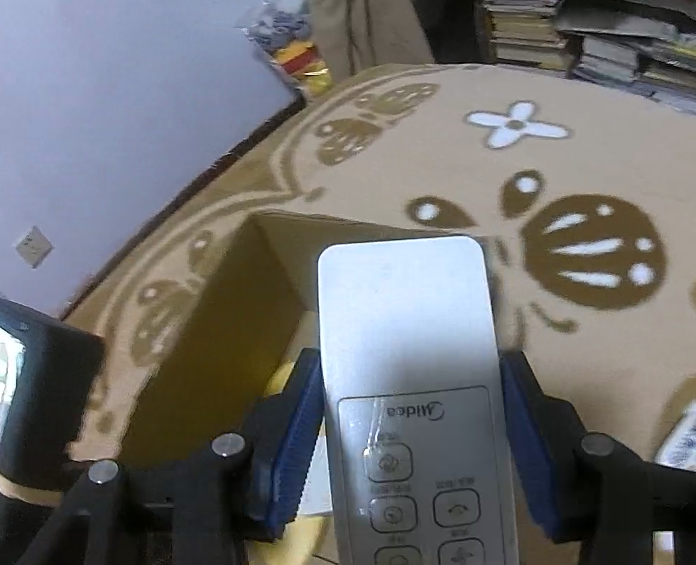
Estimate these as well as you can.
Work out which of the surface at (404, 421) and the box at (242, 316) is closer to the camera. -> the surface at (404, 421)
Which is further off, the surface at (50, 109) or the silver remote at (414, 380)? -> the surface at (50, 109)
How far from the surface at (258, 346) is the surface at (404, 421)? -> 19.6 cm
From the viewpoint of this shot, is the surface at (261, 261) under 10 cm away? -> no
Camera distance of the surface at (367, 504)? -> 10.0 cm
